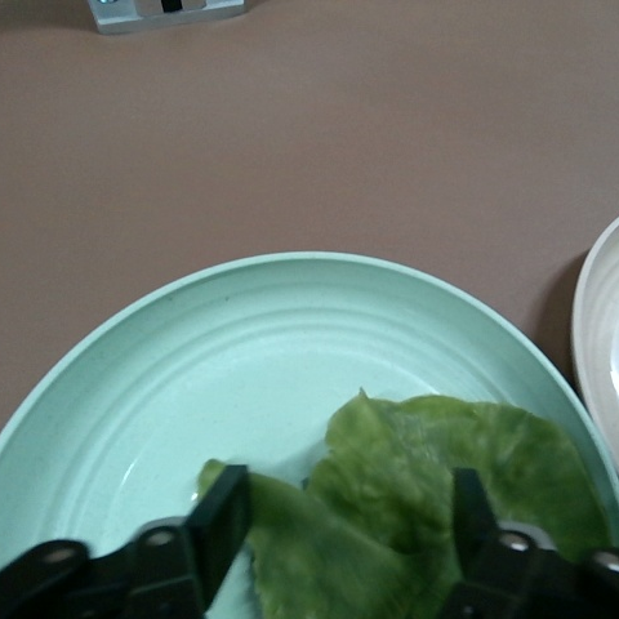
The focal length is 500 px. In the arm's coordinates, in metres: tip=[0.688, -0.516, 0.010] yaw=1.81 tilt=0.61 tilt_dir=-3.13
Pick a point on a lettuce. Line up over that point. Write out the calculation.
Lettuce: pixel (417, 503)
Where the gripper would land: (350, 504)
Error right in the image ~ 0.020 m
Error up in the image ~ -0.002 m
Image right, in the arm's axes = (cos(yaw), sin(yaw)) = (cos(1.81), sin(1.81)) = (-0.237, 0.972)
Image up, in the arm's axes = (-sin(yaw), cos(yaw)) = (-0.972, -0.237)
Move = error right * image right + error up * image up = 0.020 * (-0.237, 0.972) + (-0.002) * (-0.972, -0.237) = (-0.003, 0.020) m
Goal = tip + move = (0.688, -0.516) + (-0.003, 0.020) = (0.685, -0.496) m
Length of the move = sqrt((-0.003)**2 + 0.020**2) = 0.02022 m
Lined up to begin with (within 0.02 m)? 0.02022 >= 0.02, so no
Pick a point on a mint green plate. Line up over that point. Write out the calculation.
Mint green plate: pixel (262, 374)
Where the gripper would land: (350, 504)
Error right in the image ~ -0.033 m
Error up in the image ~ 0.045 m
Image right, in the arm's axes = (cos(yaw), sin(yaw)) = (cos(1.81), sin(1.81)) = (-0.237, 0.972)
Image up, in the arm's axes = (-sin(yaw), cos(yaw)) = (-0.972, -0.237)
Move = error right * image right + error up * image up = -0.033 * (-0.237, 0.972) + 0.045 * (-0.972, -0.237) = (-0.036, -0.043) m
Goal = tip + move = (0.688, -0.516) + (-0.036, -0.043) = (0.652, -0.559) m
Length of the move = sqrt((-0.036)**2 + (-0.043)**2) = 0.056 m
Lined up to begin with (within 0.02 m)? 0.056 >= 0.02, so no
